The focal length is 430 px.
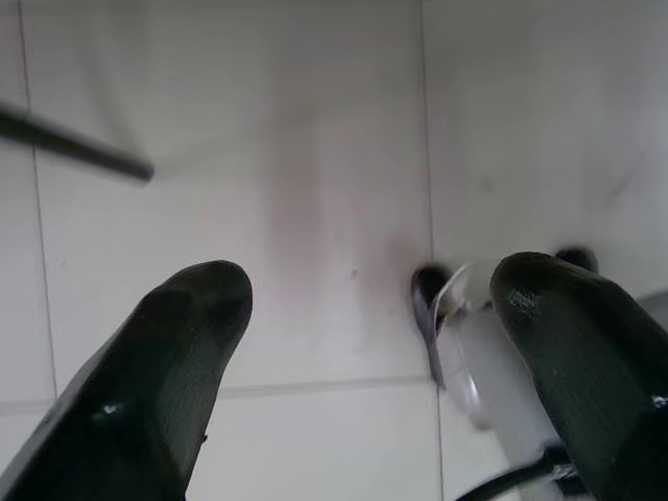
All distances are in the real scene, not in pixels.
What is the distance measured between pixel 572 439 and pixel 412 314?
1.824 ft

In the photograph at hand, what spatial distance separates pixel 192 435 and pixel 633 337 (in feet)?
0.24

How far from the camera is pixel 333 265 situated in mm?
625

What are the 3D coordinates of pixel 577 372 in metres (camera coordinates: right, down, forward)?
(0.040, 0.021, 0.072)

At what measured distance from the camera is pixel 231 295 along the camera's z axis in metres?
0.09

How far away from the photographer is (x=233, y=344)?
0.10 metres

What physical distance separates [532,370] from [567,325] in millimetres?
17

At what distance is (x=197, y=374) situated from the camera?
72 millimetres

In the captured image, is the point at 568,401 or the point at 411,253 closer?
the point at 568,401

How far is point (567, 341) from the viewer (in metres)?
0.07

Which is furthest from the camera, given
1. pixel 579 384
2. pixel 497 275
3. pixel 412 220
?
pixel 412 220

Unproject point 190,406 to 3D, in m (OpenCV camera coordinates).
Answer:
(-0.025, 0.026, 0.070)

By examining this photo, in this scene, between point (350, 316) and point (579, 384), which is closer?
point (579, 384)

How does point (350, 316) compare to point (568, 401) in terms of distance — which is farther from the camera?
point (350, 316)

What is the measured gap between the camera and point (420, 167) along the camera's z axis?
0.62 meters

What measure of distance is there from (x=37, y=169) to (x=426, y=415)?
27.08 inches

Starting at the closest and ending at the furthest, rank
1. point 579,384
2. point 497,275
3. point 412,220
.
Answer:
point 579,384, point 497,275, point 412,220

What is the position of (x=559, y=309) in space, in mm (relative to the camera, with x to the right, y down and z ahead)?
(40, 11, 77)

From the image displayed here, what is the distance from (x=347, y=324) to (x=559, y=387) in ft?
1.82

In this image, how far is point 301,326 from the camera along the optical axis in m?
0.63

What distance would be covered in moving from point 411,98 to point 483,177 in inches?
6.23

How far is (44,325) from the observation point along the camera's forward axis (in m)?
0.63

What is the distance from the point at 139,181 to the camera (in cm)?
63.6
